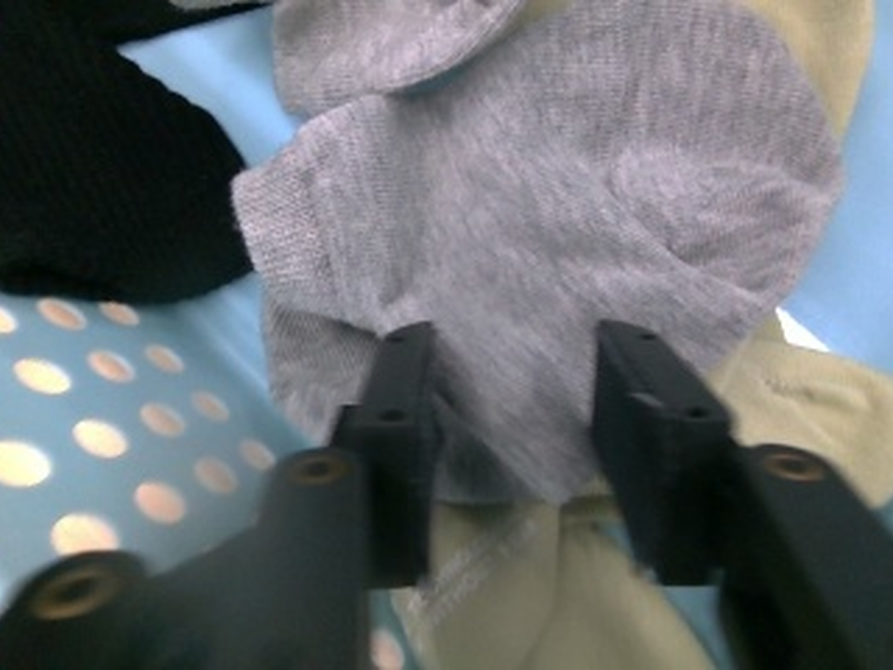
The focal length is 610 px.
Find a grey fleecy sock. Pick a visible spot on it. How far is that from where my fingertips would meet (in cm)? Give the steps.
Where the fingertips would meet: at (510, 370), depth ≈ 11.2 cm
Grey fleecy sock: at (671, 216), depth ≈ 10.0 cm
Forward = object depth − fingertip depth = 10.0 − 11.2 = -1.2 cm
Right of the fingertips ≈ 2.5 cm
Down from the fingertips ≈ -2.6 cm
Total distance = √(forward² + right² + down²) = √((-1.2)² + 2.5² + (-2.6)²) = 3.8 cm
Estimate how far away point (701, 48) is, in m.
0.098
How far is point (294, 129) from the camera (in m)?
0.150
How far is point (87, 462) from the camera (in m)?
0.095
